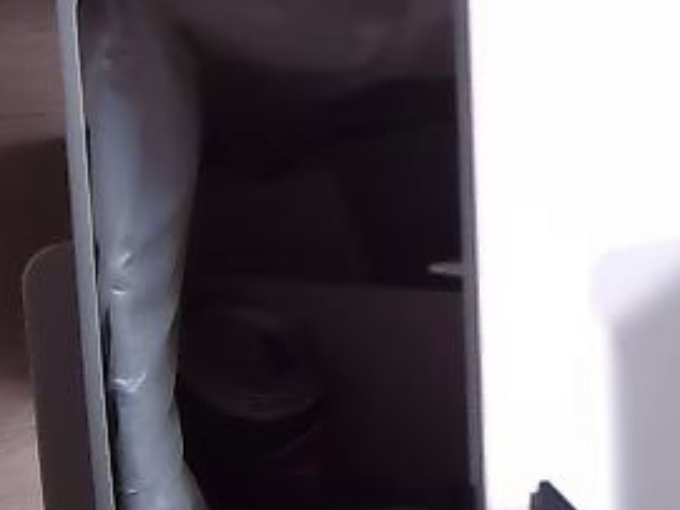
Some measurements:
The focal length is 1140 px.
closest between the spot at pixel (156,86) and the spot at pixel (16,136) = The spot at pixel (156,86)
closest between the spot at pixel (109,8) and the spot at pixel (28,174) = The spot at pixel (109,8)
closest between the spot at pixel (26,106) and the spot at pixel (164,23) = The spot at pixel (164,23)
